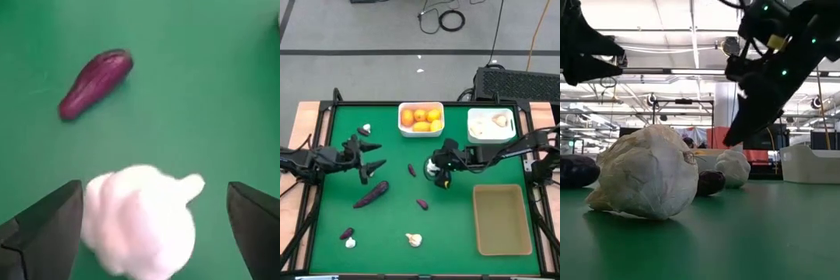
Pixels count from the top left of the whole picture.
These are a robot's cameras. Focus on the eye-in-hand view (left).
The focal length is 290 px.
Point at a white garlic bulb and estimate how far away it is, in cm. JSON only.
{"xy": [142, 223], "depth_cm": 11.7}
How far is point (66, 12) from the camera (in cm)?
21.9
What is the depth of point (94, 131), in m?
0.19
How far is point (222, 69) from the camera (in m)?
0.21
